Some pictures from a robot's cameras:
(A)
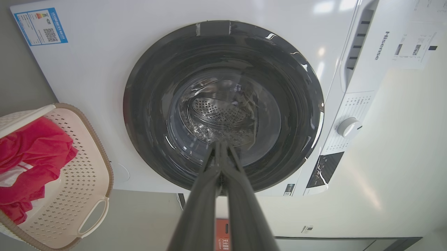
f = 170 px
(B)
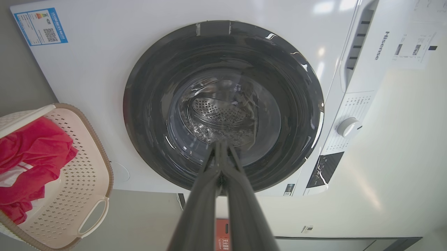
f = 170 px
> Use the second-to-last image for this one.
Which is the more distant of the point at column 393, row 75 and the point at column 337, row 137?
I'd go with the point at column 337, row 137.
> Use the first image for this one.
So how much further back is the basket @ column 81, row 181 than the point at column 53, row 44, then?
It's 11.3 cm deeper.
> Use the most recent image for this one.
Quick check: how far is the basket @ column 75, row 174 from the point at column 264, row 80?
Best guess: 58.7 cm.
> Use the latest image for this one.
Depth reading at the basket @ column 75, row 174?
Roughly 48.0 cm from the viewpoint.
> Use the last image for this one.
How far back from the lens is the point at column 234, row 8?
The depth is 31.5 cm.
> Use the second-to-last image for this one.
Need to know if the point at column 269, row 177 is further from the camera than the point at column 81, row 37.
Yes.
